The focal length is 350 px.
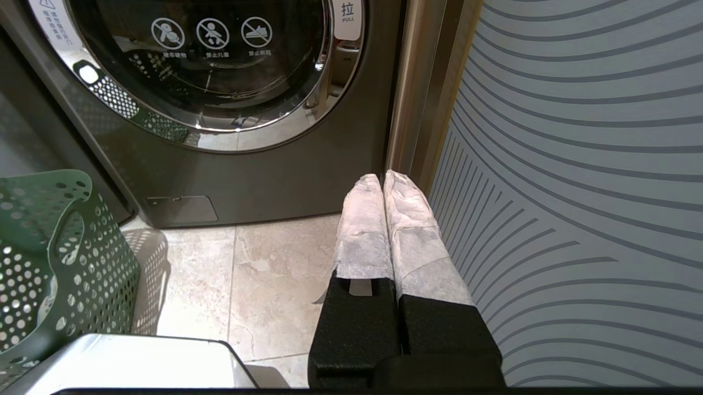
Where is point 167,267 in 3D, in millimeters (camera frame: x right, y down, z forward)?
(-495, 185, 944)

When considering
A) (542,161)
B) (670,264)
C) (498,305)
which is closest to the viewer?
(670,264)

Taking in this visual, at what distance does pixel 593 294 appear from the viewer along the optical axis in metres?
0.199

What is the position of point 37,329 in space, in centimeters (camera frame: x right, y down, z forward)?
(-47.9, 20.1, 53.2)

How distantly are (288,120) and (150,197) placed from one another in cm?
43.5

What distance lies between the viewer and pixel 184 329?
0.840 m

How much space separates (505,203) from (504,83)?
0.095m

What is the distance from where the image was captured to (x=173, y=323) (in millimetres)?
848

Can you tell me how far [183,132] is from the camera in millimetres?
747

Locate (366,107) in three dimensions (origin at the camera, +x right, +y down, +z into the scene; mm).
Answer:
(31, -204, 794)

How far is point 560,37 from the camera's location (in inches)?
7.71

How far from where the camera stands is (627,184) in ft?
0.551

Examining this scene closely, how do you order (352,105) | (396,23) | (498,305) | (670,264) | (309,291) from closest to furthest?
(670,264) → (498,305) → (396,23) → (352,105) → (309,291)

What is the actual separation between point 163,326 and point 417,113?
83.7 cm

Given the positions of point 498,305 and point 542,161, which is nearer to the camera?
point 542,161

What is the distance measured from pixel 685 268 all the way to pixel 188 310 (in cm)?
94.1

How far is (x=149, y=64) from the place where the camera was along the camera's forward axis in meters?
0.642

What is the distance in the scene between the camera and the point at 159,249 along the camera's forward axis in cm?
97.7

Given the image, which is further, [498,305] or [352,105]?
[352,105]

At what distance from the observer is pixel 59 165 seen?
32.51 inches

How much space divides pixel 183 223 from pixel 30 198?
13.01 inches

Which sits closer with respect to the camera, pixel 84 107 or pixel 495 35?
pixel 495 35

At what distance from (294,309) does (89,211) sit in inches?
19.30
